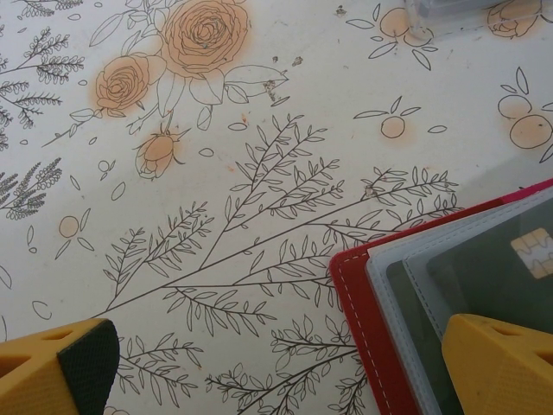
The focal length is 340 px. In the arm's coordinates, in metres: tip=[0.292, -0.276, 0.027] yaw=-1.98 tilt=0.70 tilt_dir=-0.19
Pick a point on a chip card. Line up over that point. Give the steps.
Chip card: at (492, 277)
Going straight down, the gripper lands at: (291, 326)
Gap right in the picture: about 0.058 m
Gap up in the picture: about 0.014 m
Picture right, in the arm's axes = (cos(yaw), sin(yaw)) = (cos(-1.98), sin(-1.98)) = (-0.398, -0.917)
Picture up, in the arm's axes = (-sin(yaw), cos(yaw)) = (0.917, -0.398)
Move = gap right * picture right + gap up * picture up = 0.058 * (-0.398, -0.917) + 0.014 * (0.917, -0.398) = (-0.010, -0.059) m
Goal = tip + move = (0.292, -0.276) + (-0.010, -0.059) = (0.282, -0.335) m
Distance to move = sqrt((-0.010)^2 + (-0.059)^2) = 0.060 m
Already lined up (within 0.02 m)? 0.060 >= 0.02, so no
